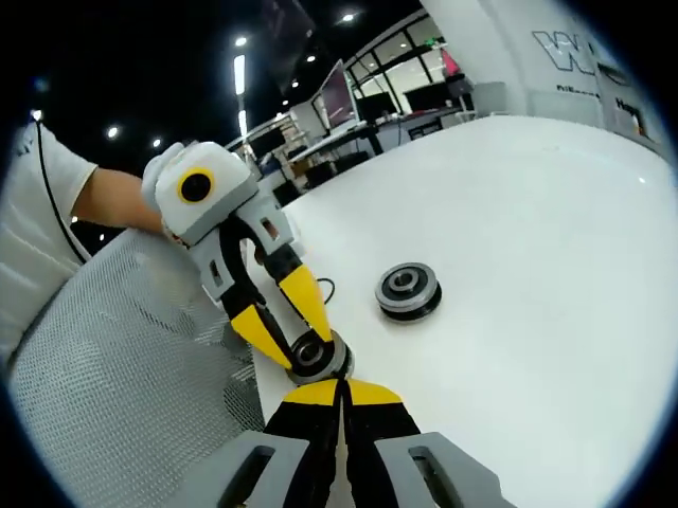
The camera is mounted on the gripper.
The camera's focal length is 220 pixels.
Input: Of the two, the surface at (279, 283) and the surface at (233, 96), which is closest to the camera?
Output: The surface at (279, 283)
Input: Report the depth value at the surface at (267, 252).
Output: 14.5 cm
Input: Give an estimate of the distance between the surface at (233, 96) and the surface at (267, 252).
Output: 451.6 cm
